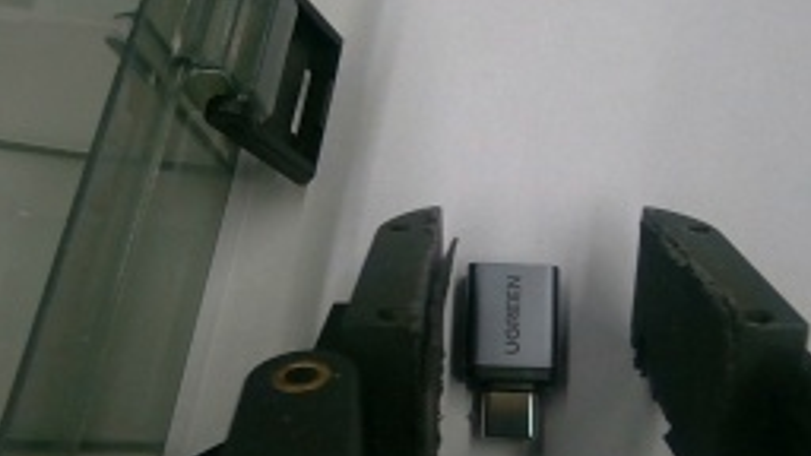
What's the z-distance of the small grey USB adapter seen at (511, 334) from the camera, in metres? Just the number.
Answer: 0.104
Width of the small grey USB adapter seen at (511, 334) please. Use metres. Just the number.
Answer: 0.014
